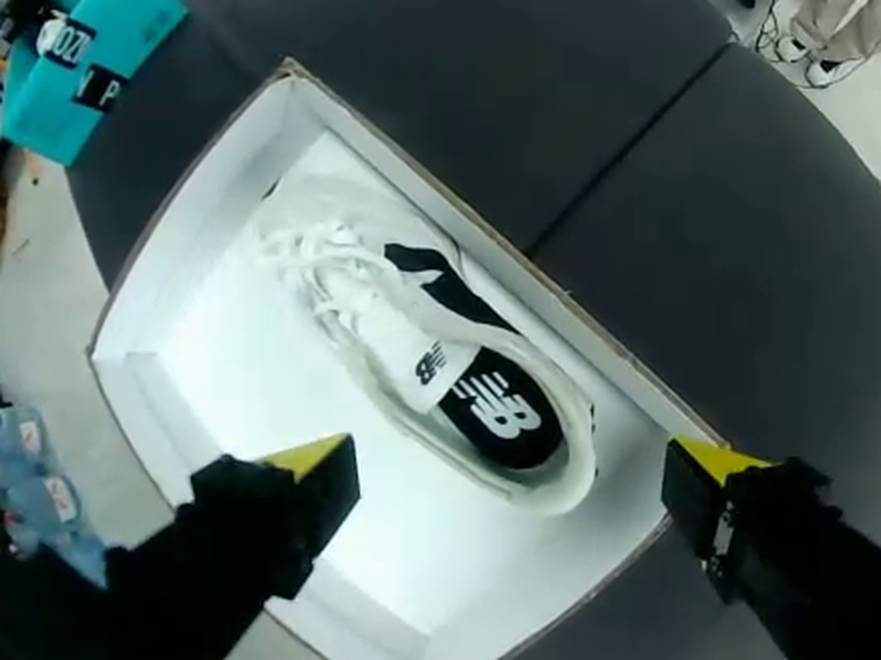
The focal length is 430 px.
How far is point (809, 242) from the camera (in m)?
0.320
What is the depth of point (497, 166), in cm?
32.7
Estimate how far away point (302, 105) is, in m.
0.276
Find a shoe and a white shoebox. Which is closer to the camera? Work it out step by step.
Shoe: at (453, 375), depth ≈ 22.5 cm
White shoebox: at (437, 580), depth ≈ 28.9 cm
Depths: 22.5 < 28.9
Closer: shoe
